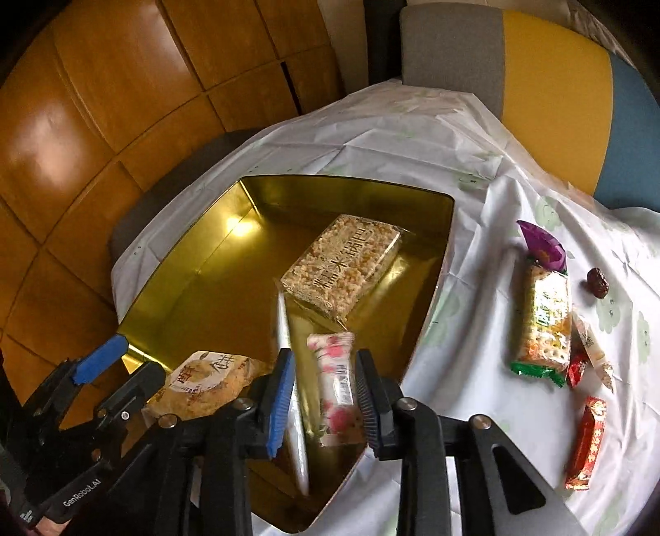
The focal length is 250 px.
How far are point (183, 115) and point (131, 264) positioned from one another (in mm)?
611

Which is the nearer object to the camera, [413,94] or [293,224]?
[293,224]

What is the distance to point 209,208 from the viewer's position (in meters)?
0.29

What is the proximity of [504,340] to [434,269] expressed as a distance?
8.9cm

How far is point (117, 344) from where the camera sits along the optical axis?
0.484 ft

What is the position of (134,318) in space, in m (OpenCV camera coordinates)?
(-0.218, 0.036, 0.233)

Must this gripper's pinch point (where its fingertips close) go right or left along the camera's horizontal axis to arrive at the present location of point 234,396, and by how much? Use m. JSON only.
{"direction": "left", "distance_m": 0.065}

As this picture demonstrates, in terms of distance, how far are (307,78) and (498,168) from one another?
1.08m

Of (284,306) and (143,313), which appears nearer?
(284,306)

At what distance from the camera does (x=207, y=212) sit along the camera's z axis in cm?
28.6

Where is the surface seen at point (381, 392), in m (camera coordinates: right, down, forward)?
(0.021, 0.037, 0.084)

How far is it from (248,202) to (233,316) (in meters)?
0.17

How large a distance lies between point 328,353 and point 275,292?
2.58 inches

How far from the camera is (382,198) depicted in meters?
0.23

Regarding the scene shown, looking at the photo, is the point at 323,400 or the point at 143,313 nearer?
the point at 323,400

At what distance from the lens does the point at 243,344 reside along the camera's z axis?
0.742 feet

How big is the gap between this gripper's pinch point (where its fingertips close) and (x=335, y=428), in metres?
0.06

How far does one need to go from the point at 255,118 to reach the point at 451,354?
1.06 meters

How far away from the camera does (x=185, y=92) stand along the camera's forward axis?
57.5cm

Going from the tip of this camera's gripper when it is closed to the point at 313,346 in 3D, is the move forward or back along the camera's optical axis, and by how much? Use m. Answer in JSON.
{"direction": "forward", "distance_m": 0.056}

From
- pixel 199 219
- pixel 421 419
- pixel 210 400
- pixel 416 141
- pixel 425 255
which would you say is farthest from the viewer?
pixel 416 141

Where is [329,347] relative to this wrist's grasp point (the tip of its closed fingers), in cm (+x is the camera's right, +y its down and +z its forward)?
(0.3, 0.7, 5.3)

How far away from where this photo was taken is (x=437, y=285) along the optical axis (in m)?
0.15

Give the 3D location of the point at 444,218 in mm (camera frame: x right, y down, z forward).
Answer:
(109, -63, 205)

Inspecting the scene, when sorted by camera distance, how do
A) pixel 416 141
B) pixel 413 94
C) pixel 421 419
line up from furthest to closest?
pixel 413 94, pixel 416 141, pixel 421 419

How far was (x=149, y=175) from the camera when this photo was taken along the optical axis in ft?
2.10

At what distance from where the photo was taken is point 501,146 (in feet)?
1.44
